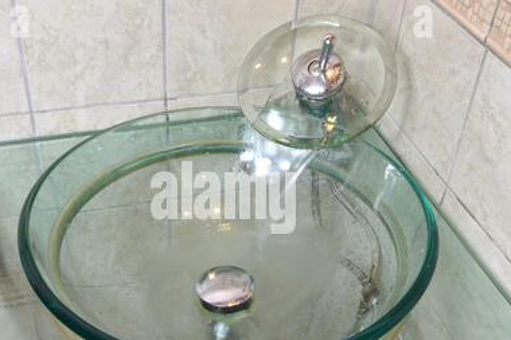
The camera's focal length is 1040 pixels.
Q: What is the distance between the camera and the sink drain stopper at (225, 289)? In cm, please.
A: 110.3 centimetres.
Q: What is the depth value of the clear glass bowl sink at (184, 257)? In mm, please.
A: 1164 millimetres.
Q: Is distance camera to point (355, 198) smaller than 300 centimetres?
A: Yep.
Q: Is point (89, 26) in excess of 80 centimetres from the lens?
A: Yep.
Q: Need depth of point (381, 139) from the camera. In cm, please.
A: 127.6 centimetres.
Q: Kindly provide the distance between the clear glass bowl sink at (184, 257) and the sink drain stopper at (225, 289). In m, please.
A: 0.082 metres.
